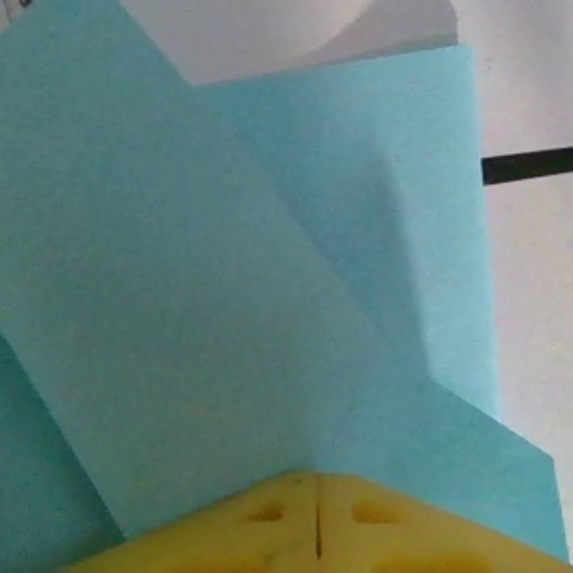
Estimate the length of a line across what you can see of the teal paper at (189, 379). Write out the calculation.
Physical size ≈ 3.3 cm
Edges: (90, 474), (321, 256)
Size in pixels = √((321 − 90)² + (474 − 256)²) = 318 px
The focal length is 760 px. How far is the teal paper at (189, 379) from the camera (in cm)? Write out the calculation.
Depth = focal length × physical size ÷ size in pixels = 760 × 3.3 ÷ 318 = 7.9 cm
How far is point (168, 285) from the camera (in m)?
0.075
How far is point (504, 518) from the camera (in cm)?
10.6
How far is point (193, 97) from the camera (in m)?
0.075
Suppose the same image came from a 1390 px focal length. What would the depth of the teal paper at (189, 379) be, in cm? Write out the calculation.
Depth = focal length × physical size ÷ size in pixels = 1390 × 3.3 ÷ 318 = 14.4 cm
